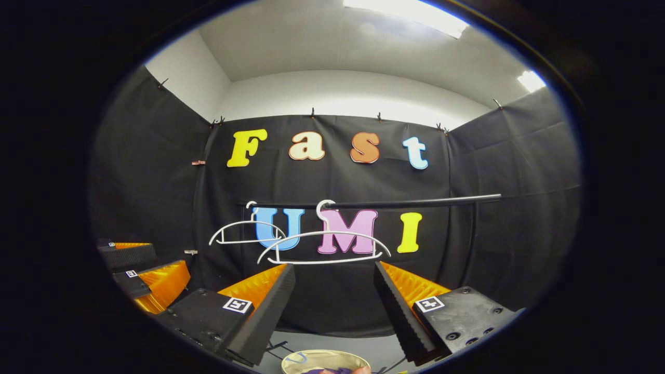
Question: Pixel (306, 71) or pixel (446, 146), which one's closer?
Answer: Measured from the camera, the closer of pixel (446, 146) and pixel (306, 71) is pixel (446, 146).

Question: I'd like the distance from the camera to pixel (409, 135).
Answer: From the lens, pixel (409, 135) is about 1.098 m away.

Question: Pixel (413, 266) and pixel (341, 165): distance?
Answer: Measured in 3D, the distance from pixel (413, 266) to pixel (341, 165) is 0.908 m.

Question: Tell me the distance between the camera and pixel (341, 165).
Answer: The range from the camera to pixel (341, 165) is 1.010 m.

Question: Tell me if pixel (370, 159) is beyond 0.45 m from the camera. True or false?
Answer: true

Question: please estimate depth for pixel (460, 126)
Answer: The camera sees pixel (460, 126) at a depth of 0.981 m.

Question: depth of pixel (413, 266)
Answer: The photo places pixel (413, 266) at a depth of 0.926 m.

